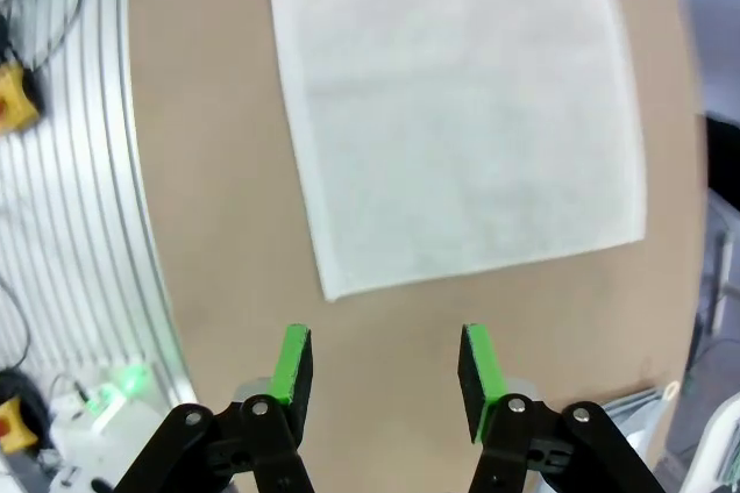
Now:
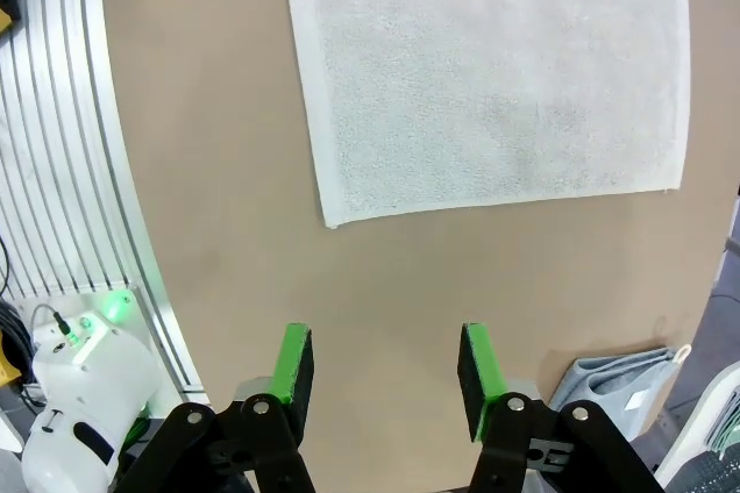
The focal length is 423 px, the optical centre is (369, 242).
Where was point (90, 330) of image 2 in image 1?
[108, 400]
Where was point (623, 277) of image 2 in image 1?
[601, 326]
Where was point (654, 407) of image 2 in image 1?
[653, 447]
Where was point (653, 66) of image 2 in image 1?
[606, 132]
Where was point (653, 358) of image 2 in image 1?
[642, 399]
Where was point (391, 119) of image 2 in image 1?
[378, 203]
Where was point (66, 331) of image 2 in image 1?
[86, 400]
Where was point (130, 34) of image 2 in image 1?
[155, 132]
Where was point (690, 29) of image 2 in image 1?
[639, 91]
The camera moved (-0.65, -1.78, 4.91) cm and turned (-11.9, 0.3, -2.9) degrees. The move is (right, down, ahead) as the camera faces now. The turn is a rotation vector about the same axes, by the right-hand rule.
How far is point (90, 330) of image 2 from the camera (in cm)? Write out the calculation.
In image 1: (108, 400)
Lens distortion: too large to triangulate
Estimated depth ≈ 46.8 cm
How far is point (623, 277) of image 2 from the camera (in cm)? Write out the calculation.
In image 1: (601, 326)
Lens distortion: too large to triangulate
Estimated depth ≈ 37.1 cm
